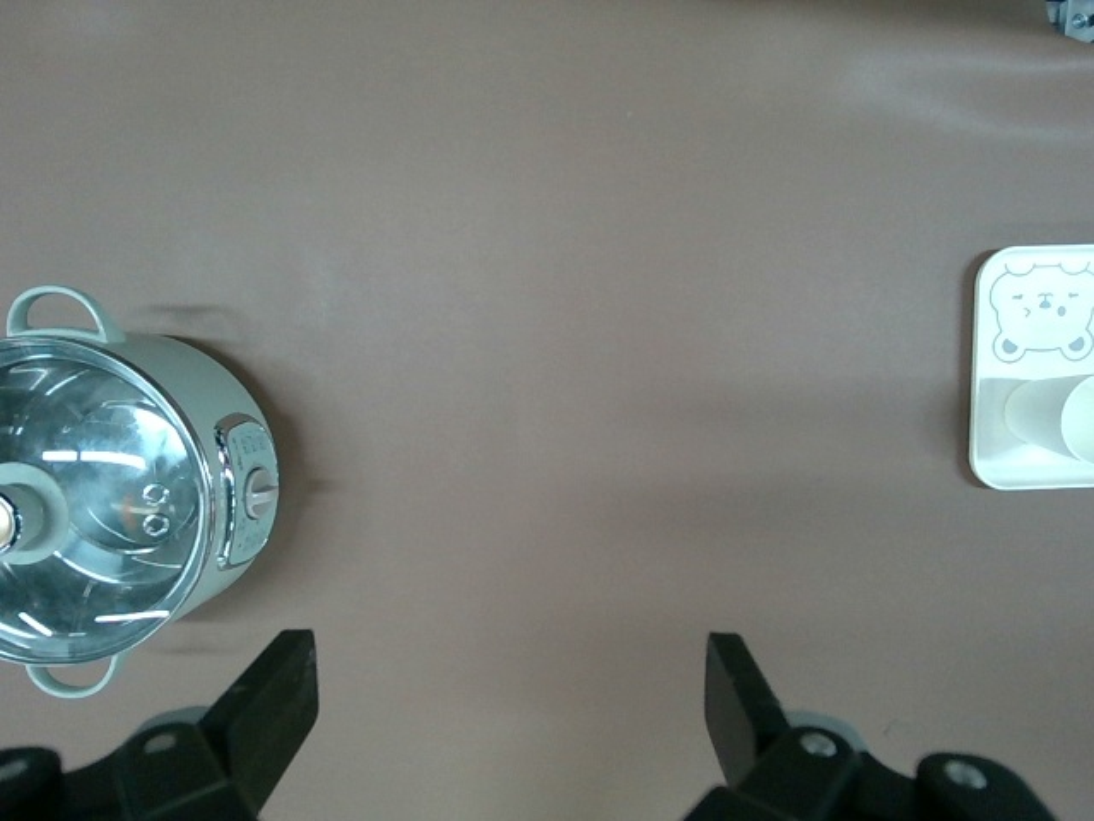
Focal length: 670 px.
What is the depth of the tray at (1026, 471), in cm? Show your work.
Actual span: about 22.0 cm
Edges: (1031, 247), (1031, 488)
Apparent span = 488 - 247 = 241 px
Distance = focal length * actual span / apparent span = 670 * 22.0 / 241 = 61.2 cm
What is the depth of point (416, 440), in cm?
60.7
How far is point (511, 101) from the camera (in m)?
0.579
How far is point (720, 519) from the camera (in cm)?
61.8
